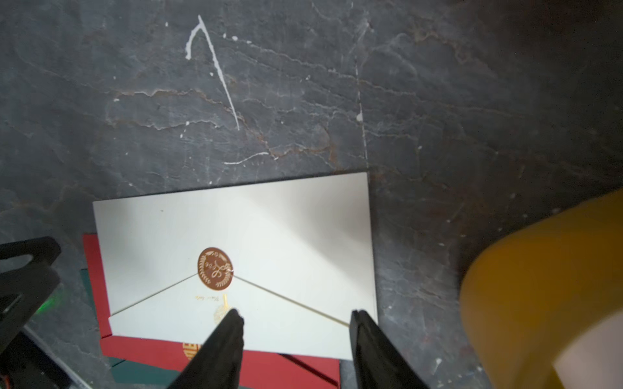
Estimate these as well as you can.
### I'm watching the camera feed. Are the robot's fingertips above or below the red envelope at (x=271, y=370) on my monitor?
Above.

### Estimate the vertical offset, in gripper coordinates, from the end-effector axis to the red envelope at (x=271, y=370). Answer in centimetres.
9.3 centimetres down.

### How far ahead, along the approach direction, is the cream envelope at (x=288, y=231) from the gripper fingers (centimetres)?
~5.4 centimetres.

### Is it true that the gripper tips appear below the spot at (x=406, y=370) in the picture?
No.

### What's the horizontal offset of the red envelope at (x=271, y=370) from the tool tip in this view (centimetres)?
2.2 centimetres to the left.

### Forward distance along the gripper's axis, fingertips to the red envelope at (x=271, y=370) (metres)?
~0.028 metres.

